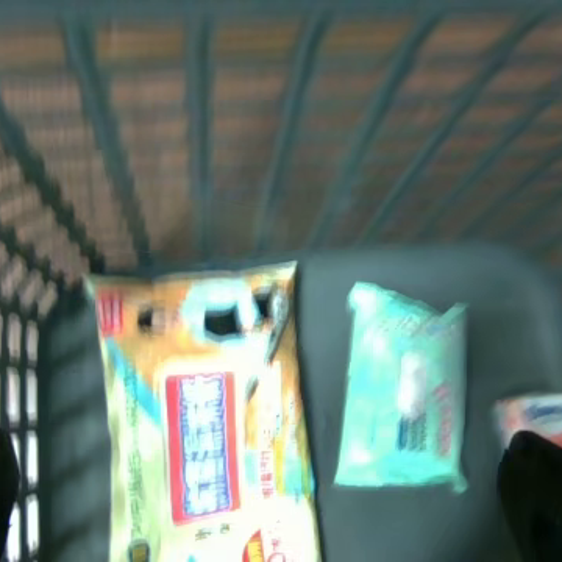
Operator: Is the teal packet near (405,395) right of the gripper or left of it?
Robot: Right.
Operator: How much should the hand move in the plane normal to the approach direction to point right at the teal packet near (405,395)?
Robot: 3.7 in to the right, then 5.3 in down.
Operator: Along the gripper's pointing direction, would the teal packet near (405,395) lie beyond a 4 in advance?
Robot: Yep.
